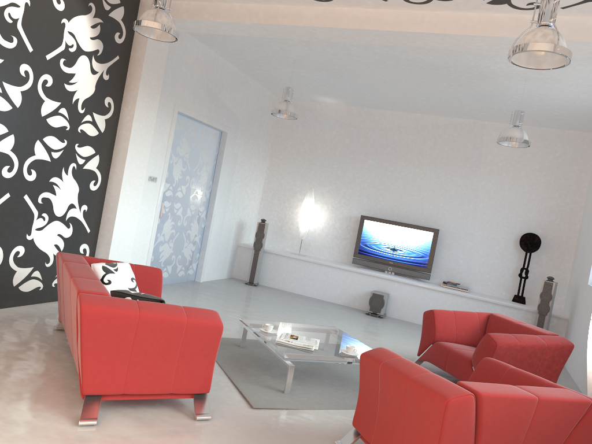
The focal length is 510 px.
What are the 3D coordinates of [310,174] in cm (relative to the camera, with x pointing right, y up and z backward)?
(27, 89, -966)

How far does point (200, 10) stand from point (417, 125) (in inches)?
184

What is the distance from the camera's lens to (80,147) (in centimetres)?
546

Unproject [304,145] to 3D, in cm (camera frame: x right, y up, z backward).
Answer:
(16, 144, -972)

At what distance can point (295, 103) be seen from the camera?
9.82m

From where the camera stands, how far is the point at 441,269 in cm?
877

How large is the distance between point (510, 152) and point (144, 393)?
23.8 ft

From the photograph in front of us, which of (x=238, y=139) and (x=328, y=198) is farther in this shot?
(x=328, y=198)

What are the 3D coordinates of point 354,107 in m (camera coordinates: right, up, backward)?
(1.08, 2.11, -9.41)

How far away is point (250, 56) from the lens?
24.2ft

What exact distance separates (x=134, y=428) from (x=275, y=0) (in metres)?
4.15

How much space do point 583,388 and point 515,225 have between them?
3.17 m

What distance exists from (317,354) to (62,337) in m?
2.21

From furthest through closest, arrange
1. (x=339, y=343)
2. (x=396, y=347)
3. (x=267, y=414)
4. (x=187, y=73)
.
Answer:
1. (x=187, y=73)
2. (x=396, y=347)
3. (x=339, y=343)
4. (x=267, y=414)

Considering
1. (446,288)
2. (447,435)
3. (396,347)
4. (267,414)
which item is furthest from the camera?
(446,288)

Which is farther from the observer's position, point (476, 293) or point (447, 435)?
point (476, 293)

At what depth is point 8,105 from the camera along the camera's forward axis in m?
4.60

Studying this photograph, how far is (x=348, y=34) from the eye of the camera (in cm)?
521

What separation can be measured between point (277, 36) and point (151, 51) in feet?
4.89

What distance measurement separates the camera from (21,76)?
183 inches

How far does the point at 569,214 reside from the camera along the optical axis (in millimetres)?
8136

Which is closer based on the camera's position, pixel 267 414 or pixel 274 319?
pixel 267 414

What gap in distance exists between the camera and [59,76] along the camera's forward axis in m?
5.05
